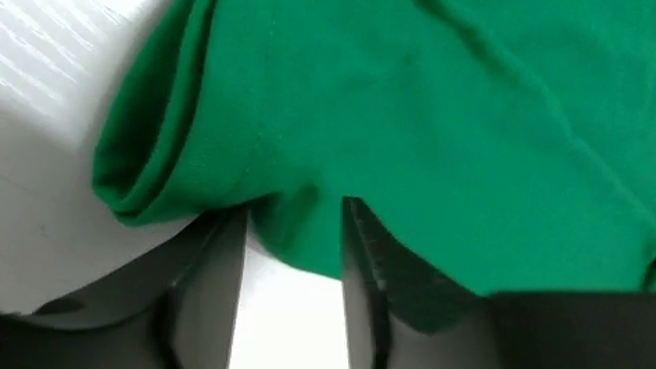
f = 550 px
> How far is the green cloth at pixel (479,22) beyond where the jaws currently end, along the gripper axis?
0.063 metres
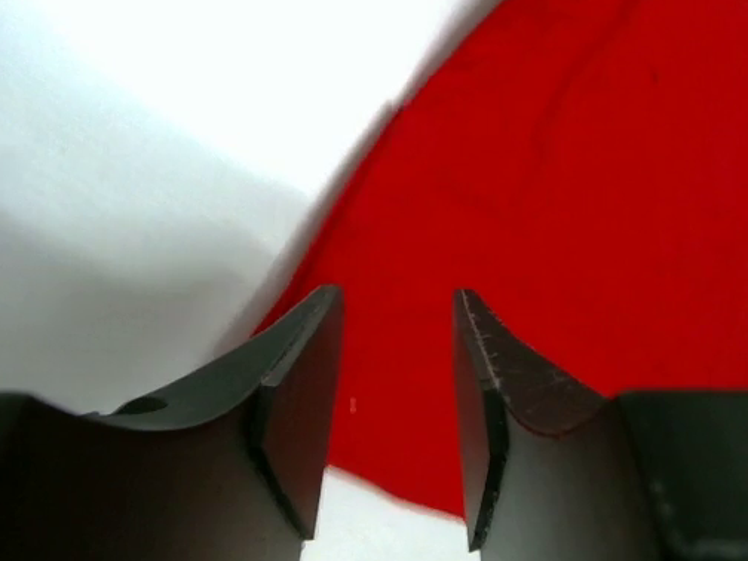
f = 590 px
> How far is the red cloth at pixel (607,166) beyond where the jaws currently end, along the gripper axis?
0.124 metres
